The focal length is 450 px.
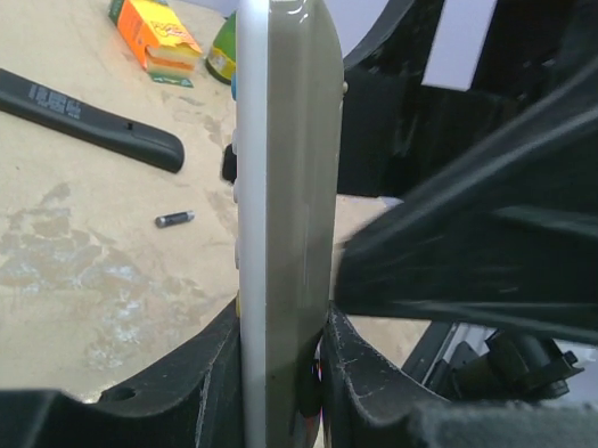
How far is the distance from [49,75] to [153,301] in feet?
0.90

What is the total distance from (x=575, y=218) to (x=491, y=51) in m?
0.10

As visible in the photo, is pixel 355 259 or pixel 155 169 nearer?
pixel 355 259

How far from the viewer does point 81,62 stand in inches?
20.28

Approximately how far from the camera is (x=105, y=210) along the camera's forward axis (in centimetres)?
40.0

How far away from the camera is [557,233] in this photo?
0.10 metres

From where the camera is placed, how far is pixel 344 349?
0.10 metres

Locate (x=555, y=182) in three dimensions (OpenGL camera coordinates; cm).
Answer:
(5.3, 0.9, -9.1)

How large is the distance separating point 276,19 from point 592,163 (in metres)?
0.07

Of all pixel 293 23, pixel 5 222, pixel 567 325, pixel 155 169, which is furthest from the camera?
pixel 155 169

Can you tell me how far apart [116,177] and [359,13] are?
0.57m

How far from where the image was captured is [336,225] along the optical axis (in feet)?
2.11

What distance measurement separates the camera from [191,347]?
0.10 meters

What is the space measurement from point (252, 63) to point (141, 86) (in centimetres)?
53.2

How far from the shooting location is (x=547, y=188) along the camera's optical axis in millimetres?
91

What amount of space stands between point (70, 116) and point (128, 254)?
0.15m

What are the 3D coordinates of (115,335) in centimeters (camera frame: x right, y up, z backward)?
(-13.6, -8.3, -33.0)

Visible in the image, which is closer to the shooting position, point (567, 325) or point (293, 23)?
point (293, 23)

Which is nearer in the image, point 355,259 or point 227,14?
point 355,259

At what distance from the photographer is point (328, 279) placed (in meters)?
0.11

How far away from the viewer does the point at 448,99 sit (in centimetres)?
16.5

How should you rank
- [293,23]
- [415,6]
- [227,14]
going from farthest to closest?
[227,14] → [415,6] → [293,23]

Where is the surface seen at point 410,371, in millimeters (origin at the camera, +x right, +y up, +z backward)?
(136, -179, -532)
